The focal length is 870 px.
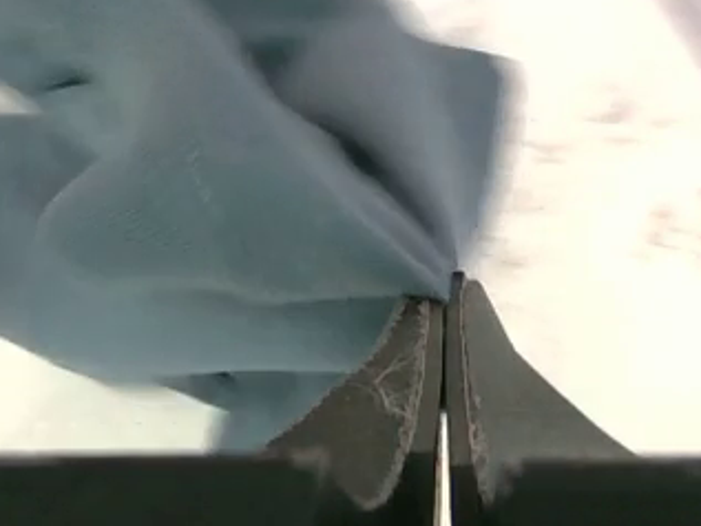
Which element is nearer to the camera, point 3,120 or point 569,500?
point 569,500

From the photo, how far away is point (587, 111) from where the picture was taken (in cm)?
53.3

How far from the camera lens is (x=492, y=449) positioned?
0.078m

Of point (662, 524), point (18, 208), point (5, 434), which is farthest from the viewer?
point (5, 434)

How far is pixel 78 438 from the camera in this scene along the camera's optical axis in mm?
433

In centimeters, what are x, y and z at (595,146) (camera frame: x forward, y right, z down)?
(53.4, 15.6, -7.4)

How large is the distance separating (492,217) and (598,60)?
0.132 metres

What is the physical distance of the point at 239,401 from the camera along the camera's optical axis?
0.411m

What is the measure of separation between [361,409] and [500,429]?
0.050 ft

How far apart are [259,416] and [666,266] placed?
291 millimetres

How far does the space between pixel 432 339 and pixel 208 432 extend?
355 millimetres

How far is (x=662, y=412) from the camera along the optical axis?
0.543 meters

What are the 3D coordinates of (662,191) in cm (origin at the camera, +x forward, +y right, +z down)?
(55.0, 20.6, -4.7)

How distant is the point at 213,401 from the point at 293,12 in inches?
7.93

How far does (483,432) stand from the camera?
8.4cm

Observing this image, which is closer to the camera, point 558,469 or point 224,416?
point 558,469

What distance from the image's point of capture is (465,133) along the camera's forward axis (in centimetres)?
47.8

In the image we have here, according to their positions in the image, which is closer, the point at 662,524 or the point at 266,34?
the point at 662,524

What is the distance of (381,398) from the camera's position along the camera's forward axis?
0.094 meters

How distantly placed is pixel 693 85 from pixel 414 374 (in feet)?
1.746

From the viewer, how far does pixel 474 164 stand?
482 mm

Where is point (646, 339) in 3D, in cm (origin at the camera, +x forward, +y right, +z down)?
(54.1, 18.9, 4.9)

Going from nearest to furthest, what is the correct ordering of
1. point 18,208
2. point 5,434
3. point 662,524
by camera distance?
1. point 662,524
2. point 18,208
3. point 5,434
